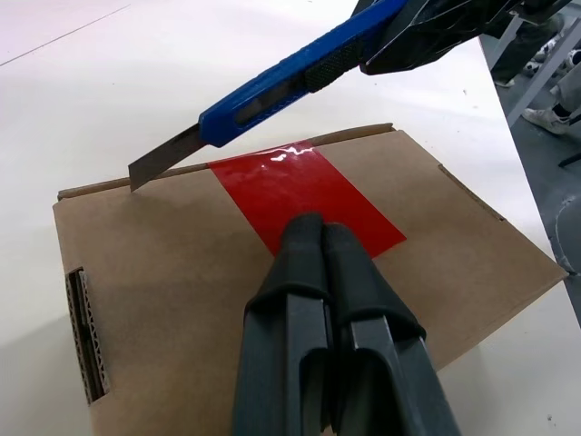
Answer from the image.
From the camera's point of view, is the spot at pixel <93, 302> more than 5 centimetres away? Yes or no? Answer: yes
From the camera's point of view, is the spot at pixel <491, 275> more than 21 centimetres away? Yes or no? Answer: no
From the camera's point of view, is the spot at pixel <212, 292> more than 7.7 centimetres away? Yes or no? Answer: yes
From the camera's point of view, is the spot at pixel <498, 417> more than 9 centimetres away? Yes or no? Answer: yes
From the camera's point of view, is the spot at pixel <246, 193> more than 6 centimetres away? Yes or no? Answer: yes
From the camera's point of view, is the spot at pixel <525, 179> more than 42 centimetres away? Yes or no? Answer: no
